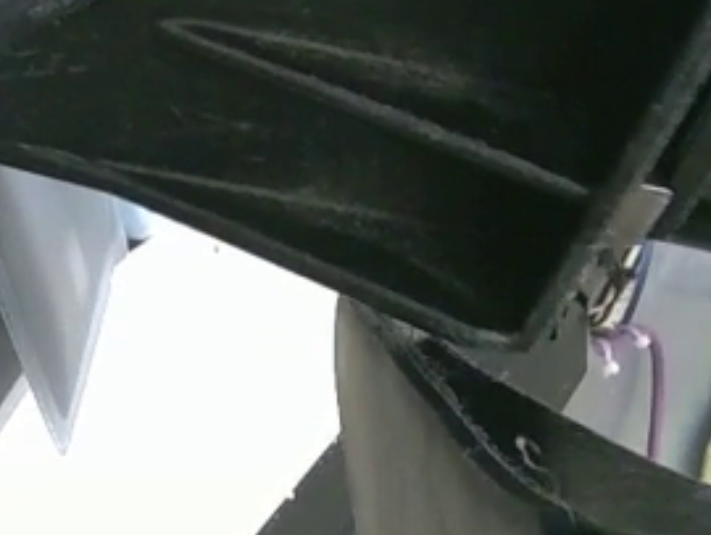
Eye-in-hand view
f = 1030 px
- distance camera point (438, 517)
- 0.088 m
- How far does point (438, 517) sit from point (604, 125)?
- 0.045 m
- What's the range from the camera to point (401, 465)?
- 0.102 m
